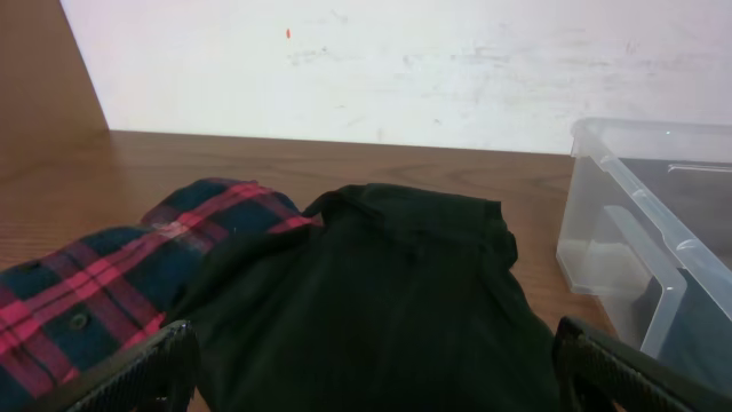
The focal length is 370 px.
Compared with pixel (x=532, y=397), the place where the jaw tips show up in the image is higher.
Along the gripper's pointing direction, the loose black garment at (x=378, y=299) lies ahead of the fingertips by 144 millimeters.
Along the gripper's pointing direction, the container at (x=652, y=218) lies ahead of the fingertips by 125 millimeters.
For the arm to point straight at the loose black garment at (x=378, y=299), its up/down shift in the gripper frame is 108 millimeters down.
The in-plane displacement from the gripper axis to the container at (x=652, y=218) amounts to 172 millimeters right and 31 millimeters down.
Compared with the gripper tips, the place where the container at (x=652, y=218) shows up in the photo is higher.
